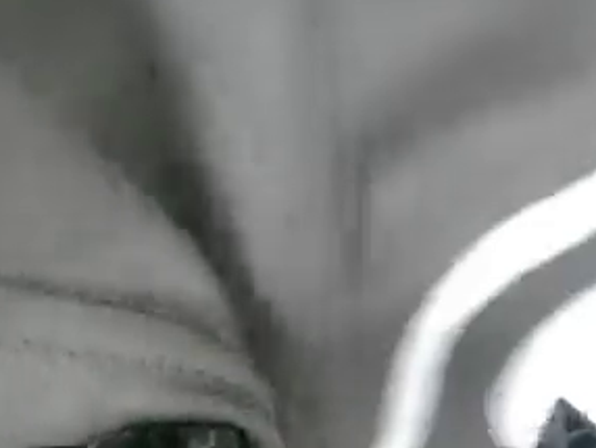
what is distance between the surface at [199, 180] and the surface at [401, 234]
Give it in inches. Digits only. 1.2
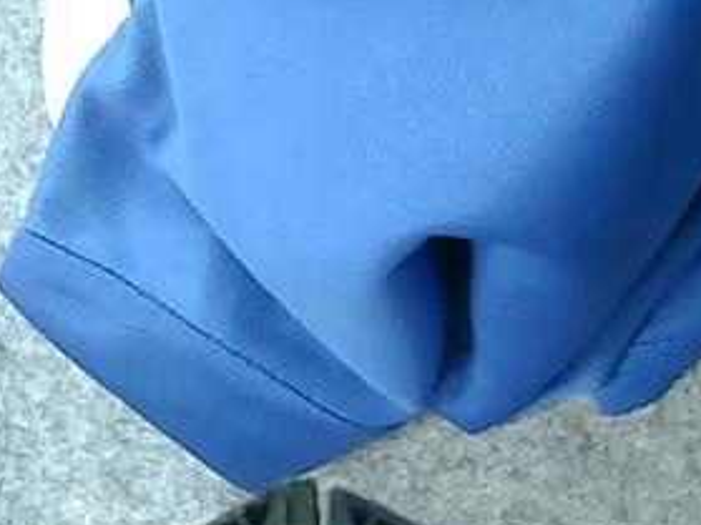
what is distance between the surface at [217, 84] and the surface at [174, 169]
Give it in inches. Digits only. 1.2
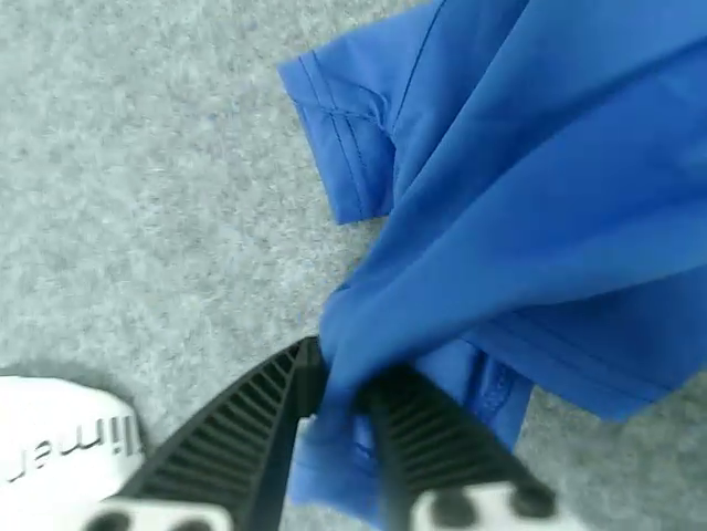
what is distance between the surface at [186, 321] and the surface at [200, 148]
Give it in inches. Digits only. 3.2
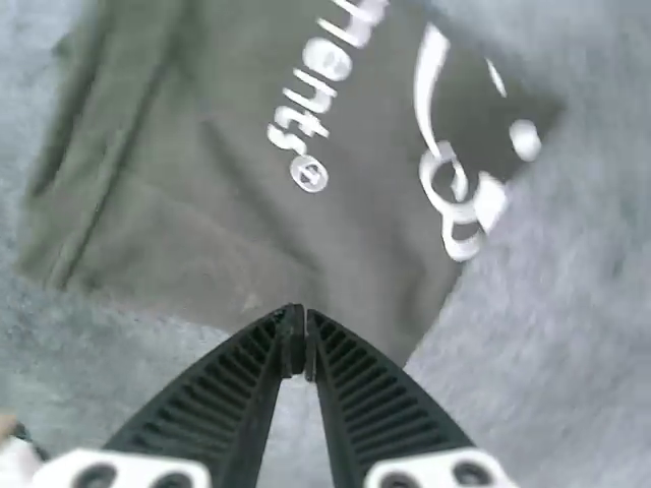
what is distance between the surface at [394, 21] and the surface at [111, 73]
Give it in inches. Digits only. 4.5
